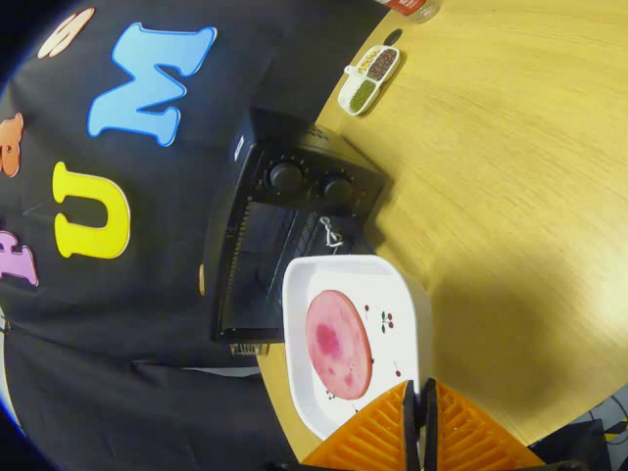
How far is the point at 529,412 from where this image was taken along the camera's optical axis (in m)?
0.18

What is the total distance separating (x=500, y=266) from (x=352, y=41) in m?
0.77

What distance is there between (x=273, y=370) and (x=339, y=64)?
3.018 feet

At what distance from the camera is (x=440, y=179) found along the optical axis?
0.35 m

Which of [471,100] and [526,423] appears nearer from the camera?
[526,423]

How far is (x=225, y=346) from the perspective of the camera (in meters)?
1.10

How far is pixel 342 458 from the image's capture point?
7.8 centimetres

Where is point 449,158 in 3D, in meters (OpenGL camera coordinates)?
(0.154, 0.109, -0.340)

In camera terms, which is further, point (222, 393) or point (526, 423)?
point (222, 393)

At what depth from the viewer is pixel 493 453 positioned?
2.51 inches

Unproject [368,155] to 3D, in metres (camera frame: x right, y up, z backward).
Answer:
(0.086, 0.156, -0.516)

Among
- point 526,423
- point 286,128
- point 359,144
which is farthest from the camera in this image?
point 359,144

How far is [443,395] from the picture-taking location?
0.367 feet

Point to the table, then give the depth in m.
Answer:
[579, 171], 0.186 m

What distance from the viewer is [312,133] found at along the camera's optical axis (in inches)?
17.31

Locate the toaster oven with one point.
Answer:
(275,230)

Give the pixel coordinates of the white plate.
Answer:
[393,289]

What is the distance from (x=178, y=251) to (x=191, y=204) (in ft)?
0.55

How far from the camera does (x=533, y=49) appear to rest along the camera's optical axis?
24.0 centimetres

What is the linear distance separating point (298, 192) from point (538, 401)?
0.35 meters
